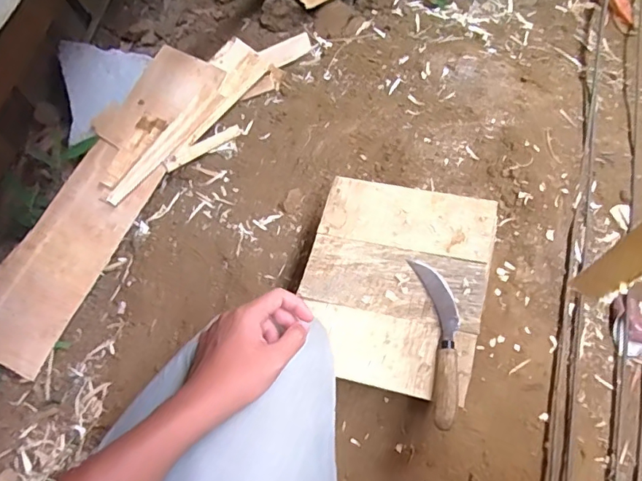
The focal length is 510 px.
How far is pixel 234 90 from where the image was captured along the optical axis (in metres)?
0.950

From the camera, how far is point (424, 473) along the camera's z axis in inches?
25.62

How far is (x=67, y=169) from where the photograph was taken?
0.900 meters

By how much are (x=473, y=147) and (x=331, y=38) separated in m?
0.403

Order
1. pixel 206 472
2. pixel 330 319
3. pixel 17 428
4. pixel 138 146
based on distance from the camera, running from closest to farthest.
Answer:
pixel 206 472 → pixel 330 319 → pixel 17 428 → pixel 138 146

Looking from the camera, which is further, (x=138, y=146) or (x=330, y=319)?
(x=138, y=146)

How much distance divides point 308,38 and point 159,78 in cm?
29.2

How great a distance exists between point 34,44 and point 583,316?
0.994 m

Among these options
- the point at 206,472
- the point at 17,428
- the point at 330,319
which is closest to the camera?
the point at 206,472

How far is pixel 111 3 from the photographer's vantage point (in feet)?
3.623

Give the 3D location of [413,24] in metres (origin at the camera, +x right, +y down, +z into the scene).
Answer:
(0.187, -0.436, 1.014)

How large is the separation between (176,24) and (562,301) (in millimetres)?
929

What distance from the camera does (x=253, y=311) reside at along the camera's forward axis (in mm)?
479

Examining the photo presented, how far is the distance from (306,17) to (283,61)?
12.7cm

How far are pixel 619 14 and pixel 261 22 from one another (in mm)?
772

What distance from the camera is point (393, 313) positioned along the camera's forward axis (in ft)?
2.111

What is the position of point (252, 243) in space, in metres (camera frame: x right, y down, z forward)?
(-0.111, 0.004, 0.852)

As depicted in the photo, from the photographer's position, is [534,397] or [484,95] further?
[484,95]

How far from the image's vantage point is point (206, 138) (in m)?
0.932

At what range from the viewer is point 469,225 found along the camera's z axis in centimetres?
65.8

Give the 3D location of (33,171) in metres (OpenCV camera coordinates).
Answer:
(-0.520, -0.125, 0.968)

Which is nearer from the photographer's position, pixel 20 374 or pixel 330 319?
pixel 330 319

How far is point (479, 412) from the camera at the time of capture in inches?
27.37
